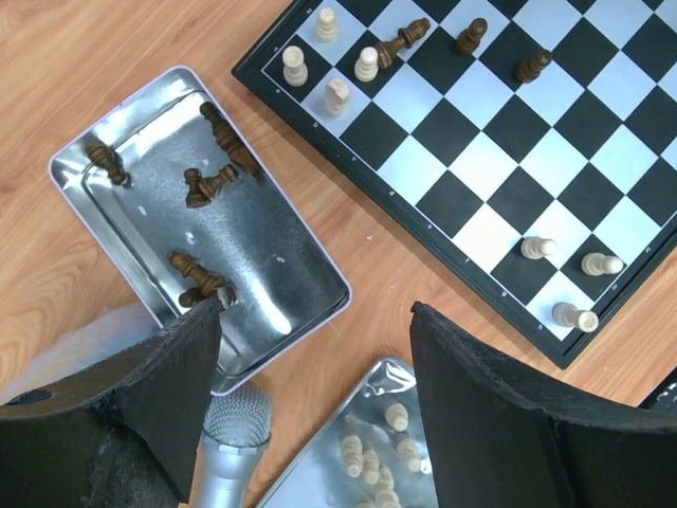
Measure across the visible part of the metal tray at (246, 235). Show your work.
Actual size ≈ 20.2 cm
Edges: (112, 111), (287, 346)
Apparent size = √((287 - 112)² + (346 - 111)²) = 293 px
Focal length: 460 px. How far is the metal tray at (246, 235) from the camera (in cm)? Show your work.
Distance = focal length × actual size / apparent size = 460 × 20.2 / 293 = 31.7 cm
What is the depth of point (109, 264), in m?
0.34
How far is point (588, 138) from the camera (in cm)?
31.9
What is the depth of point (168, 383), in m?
0.10
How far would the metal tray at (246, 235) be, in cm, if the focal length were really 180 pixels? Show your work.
Distance = focal length × actual size / apparent size = 180 × 20.2 / 293 = 12.4 cm
